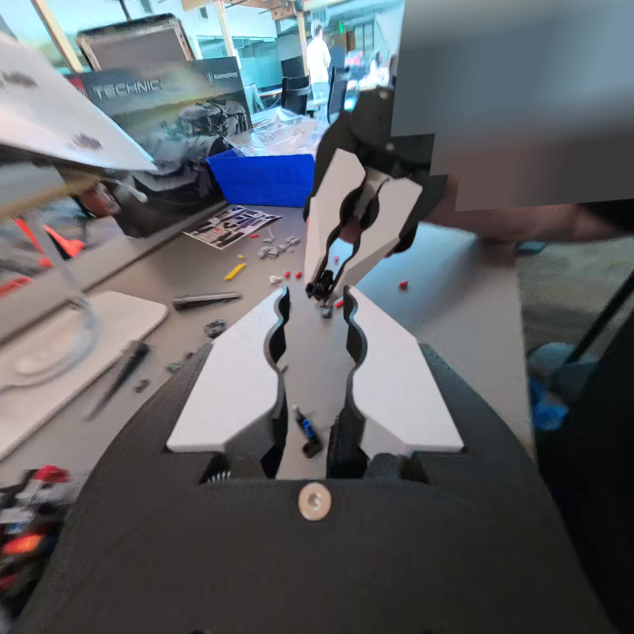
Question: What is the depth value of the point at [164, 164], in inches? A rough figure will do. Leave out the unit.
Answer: 22

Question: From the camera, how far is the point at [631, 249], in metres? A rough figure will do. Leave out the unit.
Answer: 1.47

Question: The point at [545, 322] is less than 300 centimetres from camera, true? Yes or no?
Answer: yes

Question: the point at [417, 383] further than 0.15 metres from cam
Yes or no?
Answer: no

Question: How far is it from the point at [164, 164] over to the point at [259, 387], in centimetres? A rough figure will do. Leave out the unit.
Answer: 66

